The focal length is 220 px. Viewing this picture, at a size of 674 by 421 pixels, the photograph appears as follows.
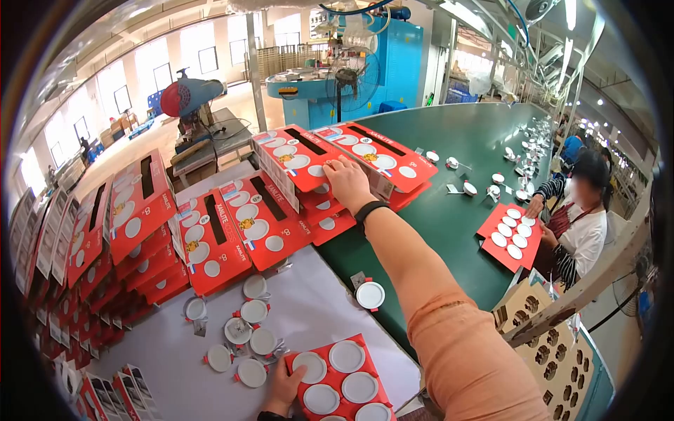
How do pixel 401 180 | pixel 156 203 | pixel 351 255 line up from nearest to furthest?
1. pixel 156 203
2. pixel 401 180
3. pixel 351 255

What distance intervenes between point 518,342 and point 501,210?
0.704 m

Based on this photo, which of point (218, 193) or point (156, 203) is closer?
point (156, 203)

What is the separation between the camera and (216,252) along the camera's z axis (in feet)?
1.676

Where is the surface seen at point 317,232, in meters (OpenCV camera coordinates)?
(-0.061, 0.045, 0.644)

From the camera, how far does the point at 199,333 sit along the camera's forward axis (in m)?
0.454

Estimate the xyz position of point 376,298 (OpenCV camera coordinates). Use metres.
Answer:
(0.098, 0.205, 0.513)

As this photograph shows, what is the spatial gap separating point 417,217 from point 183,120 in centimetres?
163.4

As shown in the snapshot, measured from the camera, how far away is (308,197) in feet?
1.865

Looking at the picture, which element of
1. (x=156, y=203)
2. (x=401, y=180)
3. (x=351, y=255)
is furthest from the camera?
(x=351, y=255)

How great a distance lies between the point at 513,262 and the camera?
56.5 cm

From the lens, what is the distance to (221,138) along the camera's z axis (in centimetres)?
125.4

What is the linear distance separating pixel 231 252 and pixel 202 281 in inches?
4.51

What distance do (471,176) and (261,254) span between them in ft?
3.671

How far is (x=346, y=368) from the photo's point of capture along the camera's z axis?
1.173 ft

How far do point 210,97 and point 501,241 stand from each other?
177.4 centimetres

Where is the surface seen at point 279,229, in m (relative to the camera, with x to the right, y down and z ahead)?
(-0.158, 0.033, 0.568)

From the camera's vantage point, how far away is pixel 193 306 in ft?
1.584

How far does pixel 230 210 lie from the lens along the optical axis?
2.014 feet

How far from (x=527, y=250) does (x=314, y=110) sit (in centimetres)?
235.3

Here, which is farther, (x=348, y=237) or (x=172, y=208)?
(x=348, y=237)

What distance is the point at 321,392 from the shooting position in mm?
326

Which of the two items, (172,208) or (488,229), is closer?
(172,208)
